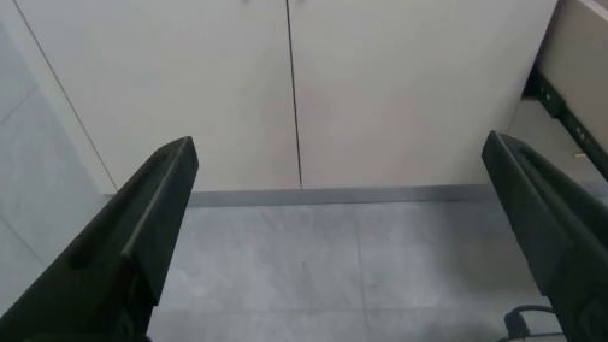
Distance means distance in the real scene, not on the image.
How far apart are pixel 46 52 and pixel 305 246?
59.8 centimetres

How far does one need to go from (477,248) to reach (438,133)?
0.292 meters

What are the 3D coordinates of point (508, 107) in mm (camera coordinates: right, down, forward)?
(369, -114, 691)

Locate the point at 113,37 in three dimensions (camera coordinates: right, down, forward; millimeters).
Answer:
(-289, -202, 591)

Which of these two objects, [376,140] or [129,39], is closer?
[129,39]

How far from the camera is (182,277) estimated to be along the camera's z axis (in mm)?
817

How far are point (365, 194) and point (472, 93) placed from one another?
14.48 inches

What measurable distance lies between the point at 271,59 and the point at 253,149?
201 mm

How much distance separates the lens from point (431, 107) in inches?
27.22

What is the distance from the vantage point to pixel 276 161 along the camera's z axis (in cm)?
78.6

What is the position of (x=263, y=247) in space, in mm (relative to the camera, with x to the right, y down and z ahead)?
(-92, 170, 874)

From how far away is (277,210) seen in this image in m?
0.958

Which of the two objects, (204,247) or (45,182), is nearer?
(45,182)

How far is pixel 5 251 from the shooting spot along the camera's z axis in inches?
22.33

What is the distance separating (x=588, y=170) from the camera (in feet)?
2.622

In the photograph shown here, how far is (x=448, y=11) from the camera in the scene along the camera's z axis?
22.17 inches

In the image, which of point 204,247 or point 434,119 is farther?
point 204,247

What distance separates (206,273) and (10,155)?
0.411m

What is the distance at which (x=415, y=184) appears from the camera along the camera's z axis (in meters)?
0.840

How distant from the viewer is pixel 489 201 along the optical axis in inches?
36.92

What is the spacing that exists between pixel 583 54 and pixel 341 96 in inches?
14.15
